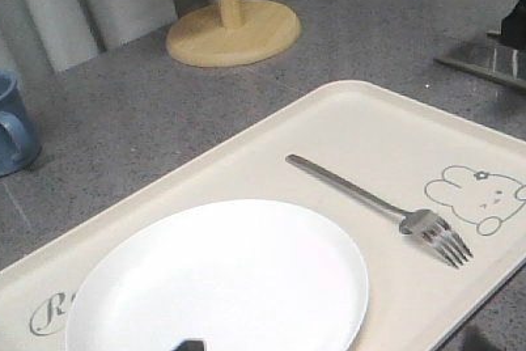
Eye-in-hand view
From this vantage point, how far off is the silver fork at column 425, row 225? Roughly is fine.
It's roughly 433 mm from the lens.
